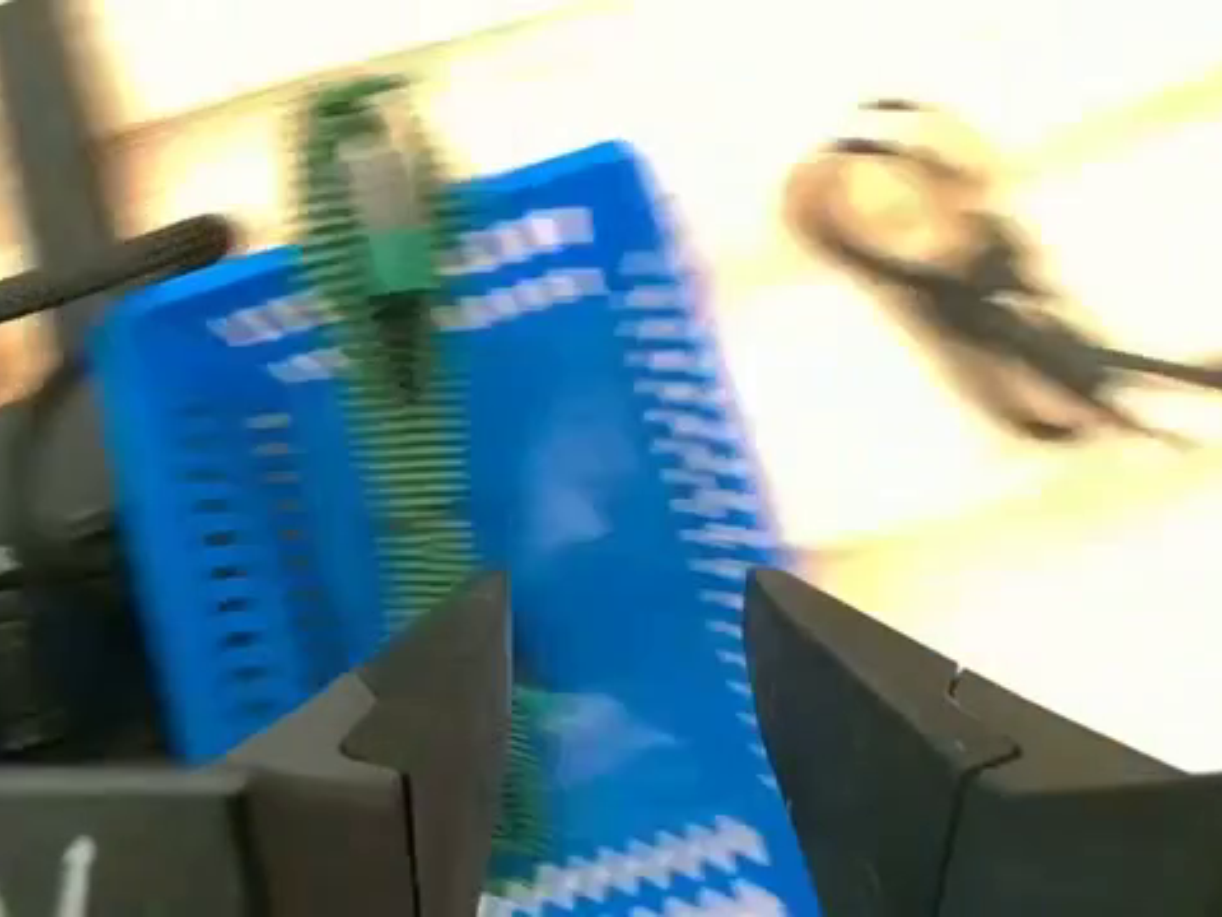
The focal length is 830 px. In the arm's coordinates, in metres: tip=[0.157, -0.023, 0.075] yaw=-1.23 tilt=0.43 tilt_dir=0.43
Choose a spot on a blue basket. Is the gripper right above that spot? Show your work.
Blue basket: at (579, 485)
Where the gripper would land: (616, 575)
Gap right in the picture ≈ -0.009 m
Gap up in the picture ≈ 0.022 m
Picture right, in the arm's axes = (cos(yaw), sin(yaw)) = (cos(-1.23), sin(-1.23)) = (0.334, -0.942)
Picture up, in the arm's axes = (-sin(yaw), cos(yaw)) = (0.942, 0.334)
Move = gap right * picture right + gap up * picture up = -0.009 * (0.334, -0.942) + 0.022 * (0.942, 0.334) = (0.018, 0.016) m
Target = tip + move = (0.157, -0.023) + (0.018, 0.016) = (0.175, -0.007) m
Distance to move = sqrt(0.018^2 + 0.016^2) = 0.024 m
Lined up (within 0.02 m)? 0.024 >= 0.02, so no
